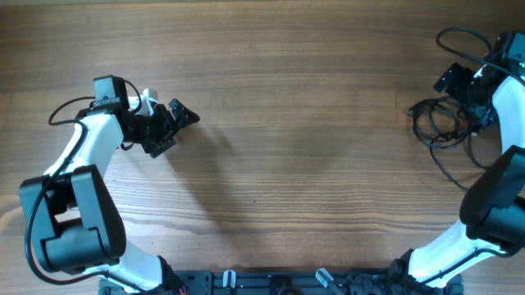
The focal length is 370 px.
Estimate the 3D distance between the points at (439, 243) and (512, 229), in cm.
14.8
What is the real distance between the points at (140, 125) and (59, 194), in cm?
28.7
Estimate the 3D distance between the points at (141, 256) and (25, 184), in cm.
24.0
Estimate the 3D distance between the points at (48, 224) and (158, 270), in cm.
27.0
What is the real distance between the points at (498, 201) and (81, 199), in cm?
51.3
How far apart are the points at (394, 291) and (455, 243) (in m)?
0.237
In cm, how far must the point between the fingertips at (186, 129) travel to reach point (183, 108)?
7.5
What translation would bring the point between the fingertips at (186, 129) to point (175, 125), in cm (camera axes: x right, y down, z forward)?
-0.3, -0.2, -9.8
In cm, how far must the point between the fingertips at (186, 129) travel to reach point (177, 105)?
10.1
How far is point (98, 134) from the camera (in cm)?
56.1
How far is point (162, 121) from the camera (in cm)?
78.7
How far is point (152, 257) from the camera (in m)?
0.672
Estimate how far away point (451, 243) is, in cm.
56.5
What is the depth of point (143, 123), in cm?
75.6
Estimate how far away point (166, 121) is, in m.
0.781
